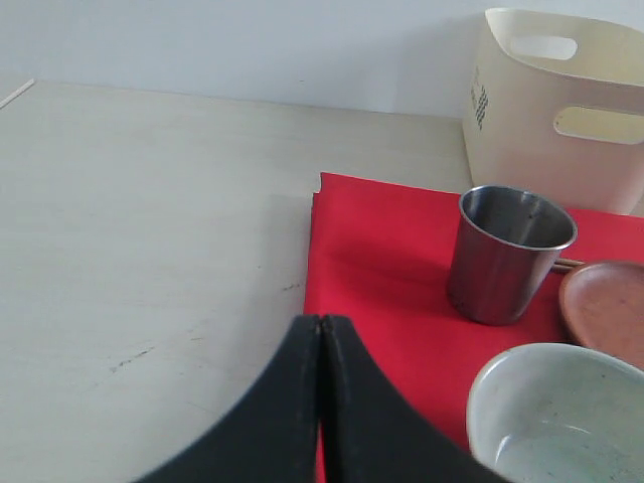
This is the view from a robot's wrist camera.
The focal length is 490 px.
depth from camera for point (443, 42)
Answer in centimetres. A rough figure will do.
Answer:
62 centimetres
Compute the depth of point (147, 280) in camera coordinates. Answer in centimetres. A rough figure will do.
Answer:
38 centimetres
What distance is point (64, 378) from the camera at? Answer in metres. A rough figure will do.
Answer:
0.30 metres
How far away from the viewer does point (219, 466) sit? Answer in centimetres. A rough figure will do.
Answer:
6 centimetres
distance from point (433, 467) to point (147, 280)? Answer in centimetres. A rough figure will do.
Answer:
35 centimetres
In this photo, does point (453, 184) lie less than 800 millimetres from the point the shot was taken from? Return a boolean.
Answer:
true
